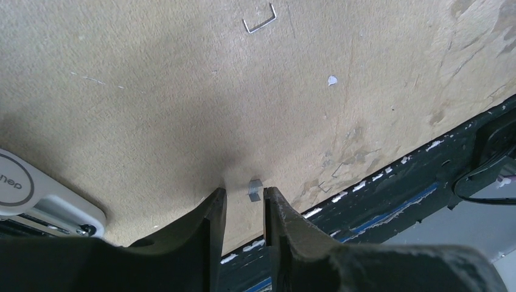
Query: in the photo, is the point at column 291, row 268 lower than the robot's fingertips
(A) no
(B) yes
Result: B
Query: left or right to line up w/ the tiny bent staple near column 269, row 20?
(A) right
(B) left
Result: A
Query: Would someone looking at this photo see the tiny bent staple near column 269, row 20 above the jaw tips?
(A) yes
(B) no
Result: A
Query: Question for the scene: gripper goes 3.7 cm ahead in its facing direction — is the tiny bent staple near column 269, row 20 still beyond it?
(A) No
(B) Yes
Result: A
